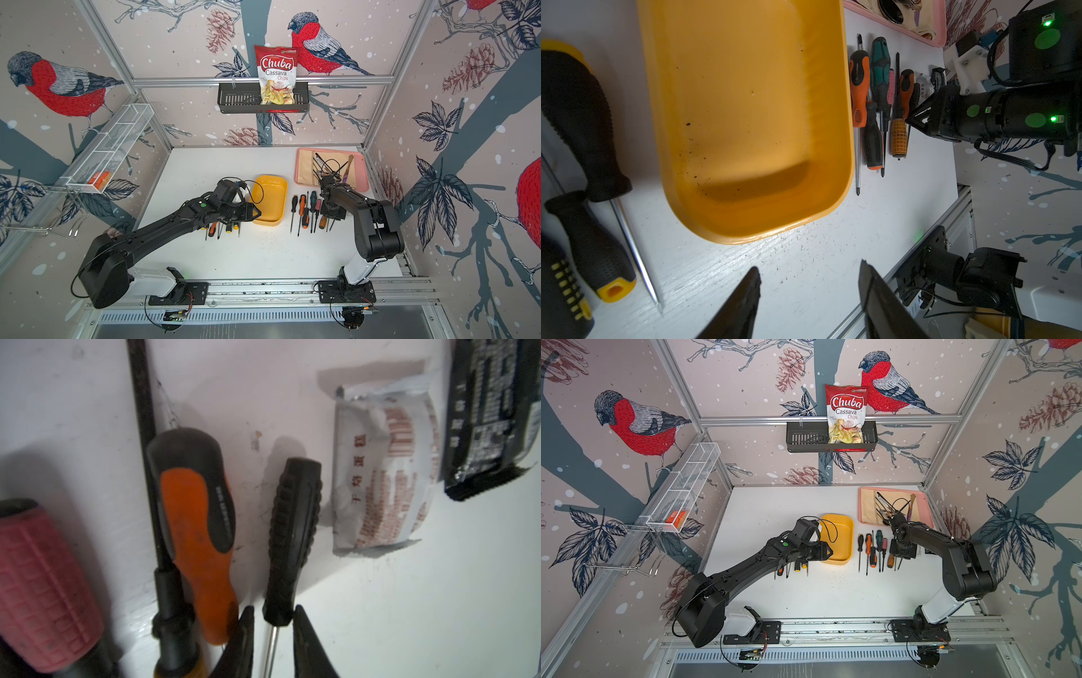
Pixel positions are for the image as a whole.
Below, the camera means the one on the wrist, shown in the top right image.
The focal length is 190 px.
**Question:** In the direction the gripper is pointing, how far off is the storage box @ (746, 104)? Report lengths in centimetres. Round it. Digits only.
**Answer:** 14

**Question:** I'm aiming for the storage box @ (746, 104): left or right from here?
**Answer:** left

